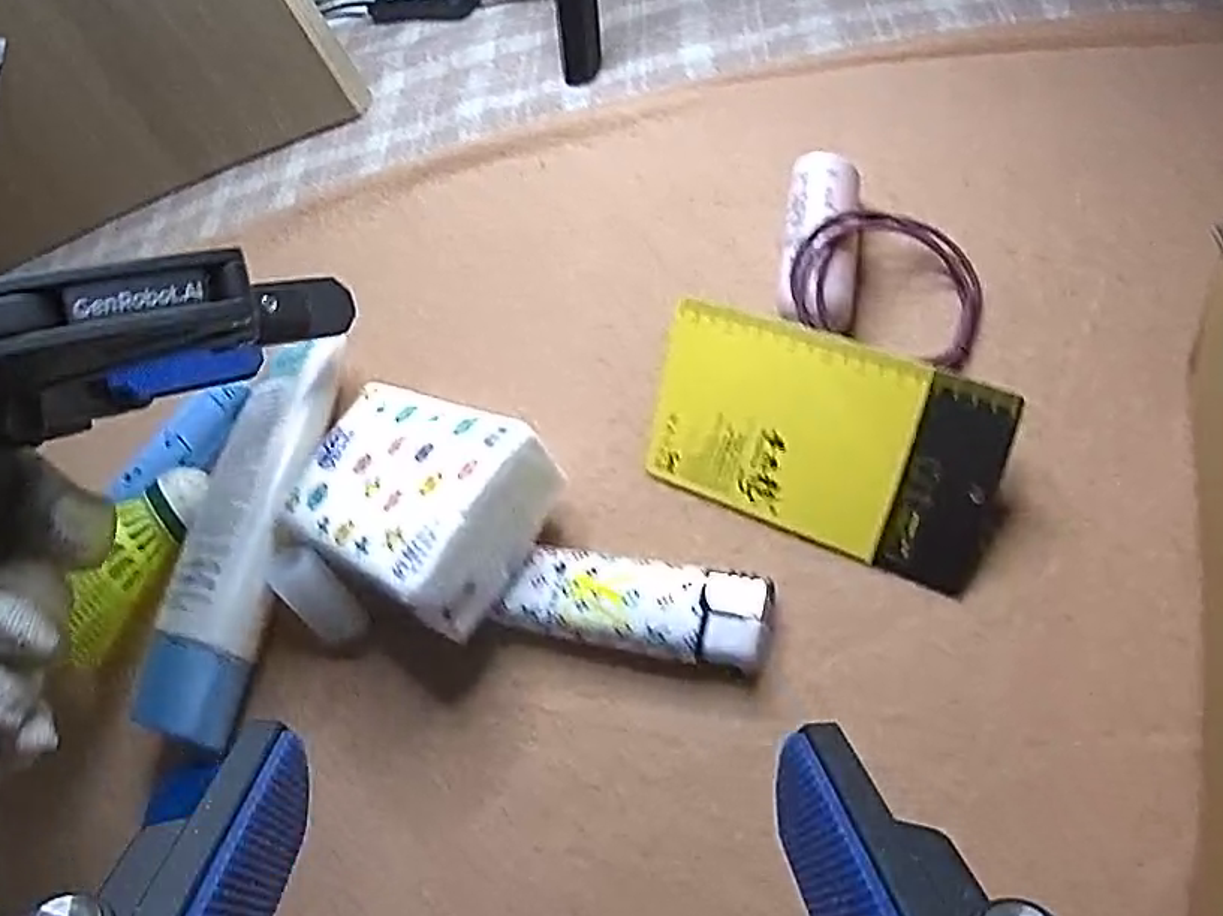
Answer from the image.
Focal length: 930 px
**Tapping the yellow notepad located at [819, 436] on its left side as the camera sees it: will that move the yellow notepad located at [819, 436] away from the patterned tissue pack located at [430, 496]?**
yes

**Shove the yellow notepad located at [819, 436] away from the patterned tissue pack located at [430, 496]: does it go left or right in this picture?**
right

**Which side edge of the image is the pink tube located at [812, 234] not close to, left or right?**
left

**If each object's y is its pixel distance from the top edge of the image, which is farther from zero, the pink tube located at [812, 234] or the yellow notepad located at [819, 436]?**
the yellow notepad

